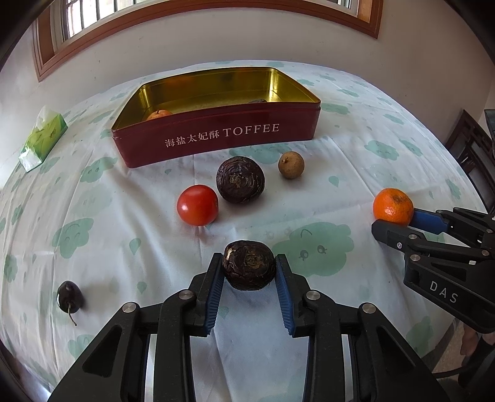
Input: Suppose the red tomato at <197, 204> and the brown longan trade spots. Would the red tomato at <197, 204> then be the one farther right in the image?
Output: yes
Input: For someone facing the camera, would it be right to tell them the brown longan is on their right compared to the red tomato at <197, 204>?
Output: no
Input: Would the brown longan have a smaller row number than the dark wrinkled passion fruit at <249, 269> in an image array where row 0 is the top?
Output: yes
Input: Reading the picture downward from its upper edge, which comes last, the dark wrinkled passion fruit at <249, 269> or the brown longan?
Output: the dark wrinkled passion fruit
